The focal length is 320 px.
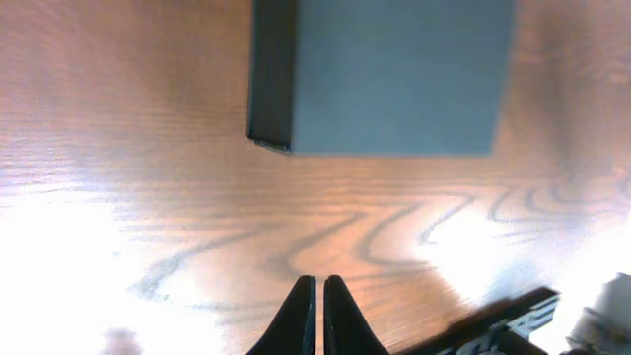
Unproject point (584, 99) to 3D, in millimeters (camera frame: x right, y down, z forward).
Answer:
(462, -137, 550)

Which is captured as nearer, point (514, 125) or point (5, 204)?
point (5, 204)

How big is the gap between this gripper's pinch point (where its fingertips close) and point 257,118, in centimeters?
17.9

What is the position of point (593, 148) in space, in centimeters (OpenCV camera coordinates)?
(52.2, -5.6, 60.1)

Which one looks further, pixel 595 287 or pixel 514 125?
pixel 595 287

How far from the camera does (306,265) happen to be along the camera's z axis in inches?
12.57

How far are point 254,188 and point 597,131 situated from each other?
67.2cm

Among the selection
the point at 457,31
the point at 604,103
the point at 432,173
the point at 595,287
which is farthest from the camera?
the point at 595,287

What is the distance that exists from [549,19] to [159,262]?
584 millimetres

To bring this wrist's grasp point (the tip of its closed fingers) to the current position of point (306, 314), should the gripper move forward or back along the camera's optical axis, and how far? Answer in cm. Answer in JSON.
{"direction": "back", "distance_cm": 2.6}

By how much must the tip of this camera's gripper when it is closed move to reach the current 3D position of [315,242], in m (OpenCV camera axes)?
(-0.002, 0.030, 0.225)

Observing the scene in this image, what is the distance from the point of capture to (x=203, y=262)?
26.7 cm

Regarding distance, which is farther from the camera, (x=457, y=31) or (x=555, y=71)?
(x=555, y=71)

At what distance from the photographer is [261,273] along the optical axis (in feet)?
0.971

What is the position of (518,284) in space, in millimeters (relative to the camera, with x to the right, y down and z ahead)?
(344, 183, 546)

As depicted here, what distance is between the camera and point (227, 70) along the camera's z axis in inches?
9.82

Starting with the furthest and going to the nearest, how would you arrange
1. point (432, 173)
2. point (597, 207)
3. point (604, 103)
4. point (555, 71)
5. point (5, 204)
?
point (597, 207)
point (604, 103)
point (555, 71)
point (432, 173)
point (5, 204)

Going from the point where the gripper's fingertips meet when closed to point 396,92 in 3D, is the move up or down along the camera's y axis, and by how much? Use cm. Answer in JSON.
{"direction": "up", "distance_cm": 9.4}

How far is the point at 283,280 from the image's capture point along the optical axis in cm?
30.9

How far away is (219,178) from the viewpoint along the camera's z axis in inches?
10.29

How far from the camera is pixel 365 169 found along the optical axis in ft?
1.101

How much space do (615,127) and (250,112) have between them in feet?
2.472

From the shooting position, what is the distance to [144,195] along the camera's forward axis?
0.774ft

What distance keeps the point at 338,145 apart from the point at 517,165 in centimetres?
39.3

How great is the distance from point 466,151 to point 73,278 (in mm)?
322

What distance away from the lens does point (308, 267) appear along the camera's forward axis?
1.054ft

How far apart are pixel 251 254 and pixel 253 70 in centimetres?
15.9
